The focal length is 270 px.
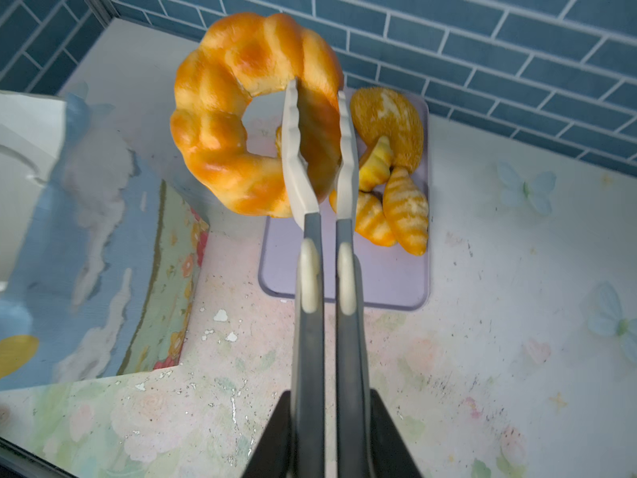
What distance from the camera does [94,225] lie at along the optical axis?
223mm

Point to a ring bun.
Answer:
[218,136]

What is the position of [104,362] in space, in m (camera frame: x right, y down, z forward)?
(-0.206, 0.112, 0.261)

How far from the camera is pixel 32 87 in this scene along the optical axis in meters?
0.560

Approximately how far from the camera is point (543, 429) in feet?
1.182

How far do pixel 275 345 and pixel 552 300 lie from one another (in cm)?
44.0

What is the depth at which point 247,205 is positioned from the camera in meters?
0.153

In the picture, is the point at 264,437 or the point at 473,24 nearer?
the point at 264,437

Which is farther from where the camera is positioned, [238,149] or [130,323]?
[130,323]

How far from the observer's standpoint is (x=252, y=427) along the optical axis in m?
0.372

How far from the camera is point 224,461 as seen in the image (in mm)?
361

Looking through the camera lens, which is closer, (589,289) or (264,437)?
(264,437)

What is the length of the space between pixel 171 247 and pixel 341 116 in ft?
0.929

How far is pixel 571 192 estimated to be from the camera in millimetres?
467

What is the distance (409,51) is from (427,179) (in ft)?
0.644

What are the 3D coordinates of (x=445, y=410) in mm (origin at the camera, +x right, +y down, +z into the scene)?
(182, 229, 371)

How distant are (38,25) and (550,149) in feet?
3.244

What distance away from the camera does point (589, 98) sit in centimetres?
40.3
